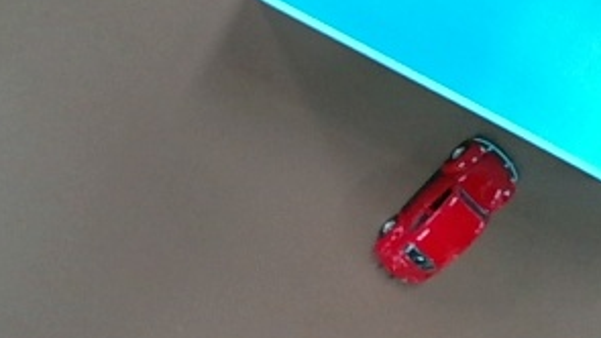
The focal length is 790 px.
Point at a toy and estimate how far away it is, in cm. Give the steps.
Position in the image: (439, 224)
Edge pixels: (390, 274), (505, 152)
Span in the image = sqrt((505 - 390)^2 + (274 - 152)^2) = 168 px
Real span ≈ 9.3 cm
Distance = focal length * real span / span in the image = 790 * 9.3 / 168 = 43.7 cm
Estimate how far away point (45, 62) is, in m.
0.436
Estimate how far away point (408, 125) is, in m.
0.468
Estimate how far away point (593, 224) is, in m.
0.490
